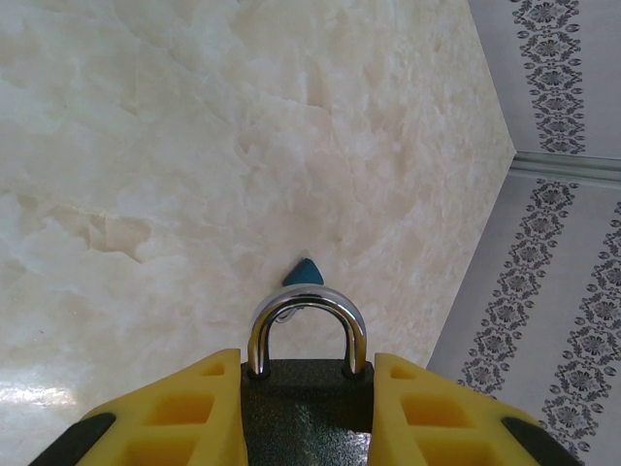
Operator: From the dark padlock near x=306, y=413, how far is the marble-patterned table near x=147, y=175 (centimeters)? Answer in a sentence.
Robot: I get 20.4 cm.
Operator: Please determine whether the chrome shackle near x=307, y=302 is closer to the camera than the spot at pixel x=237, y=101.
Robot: Yes
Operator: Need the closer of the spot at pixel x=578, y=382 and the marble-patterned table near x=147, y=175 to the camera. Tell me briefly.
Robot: the marble-patterned table near x=147, y=175
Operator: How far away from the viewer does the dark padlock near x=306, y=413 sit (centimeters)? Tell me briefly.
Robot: Around 8.5 cm.
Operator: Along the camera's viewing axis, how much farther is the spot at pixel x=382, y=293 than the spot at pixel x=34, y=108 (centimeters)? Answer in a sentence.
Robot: That's about 30.0 cm.
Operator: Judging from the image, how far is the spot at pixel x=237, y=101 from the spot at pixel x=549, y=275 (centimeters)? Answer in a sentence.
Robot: I get 65.1 cm.
